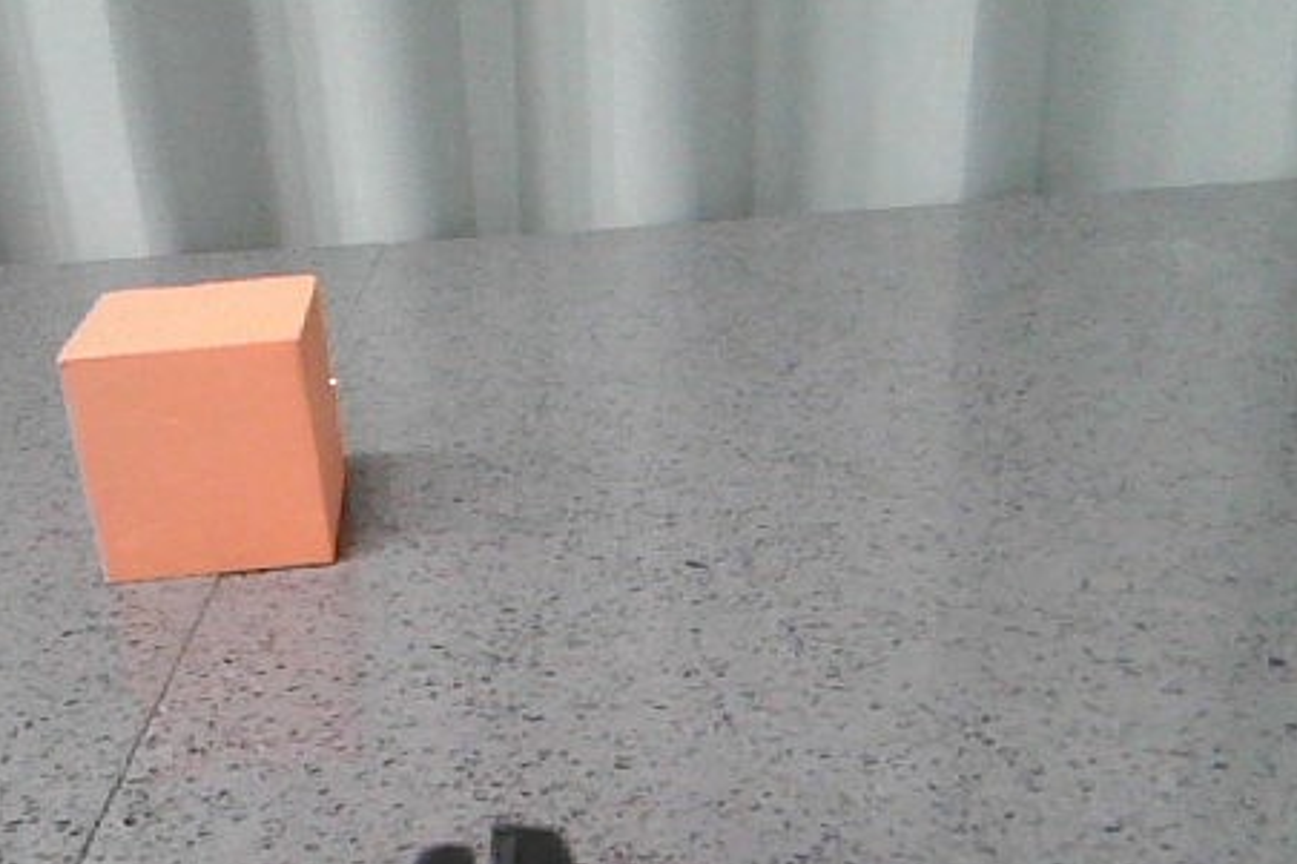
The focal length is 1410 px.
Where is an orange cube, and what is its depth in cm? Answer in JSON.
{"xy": [205, 423], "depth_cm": 35.7}
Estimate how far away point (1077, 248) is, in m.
0.573
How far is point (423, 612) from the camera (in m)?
0.345
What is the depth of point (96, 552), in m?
0.393
